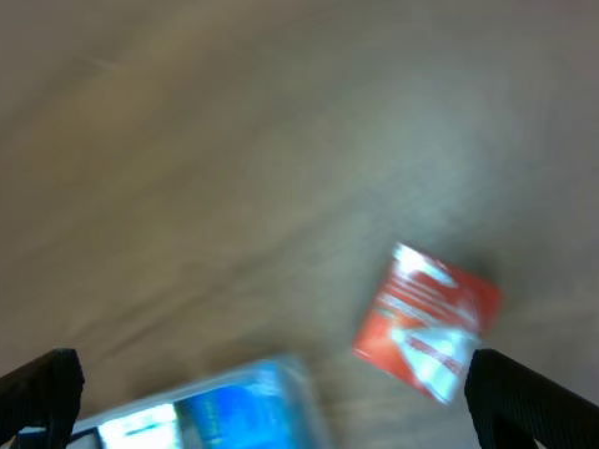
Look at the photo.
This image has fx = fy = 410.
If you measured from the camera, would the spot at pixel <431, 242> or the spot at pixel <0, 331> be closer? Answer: The spot at pixel <431, 242>.
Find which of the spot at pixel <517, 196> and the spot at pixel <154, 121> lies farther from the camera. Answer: The spot at pixel <154, 121>.
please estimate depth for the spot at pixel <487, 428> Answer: 9 cm.
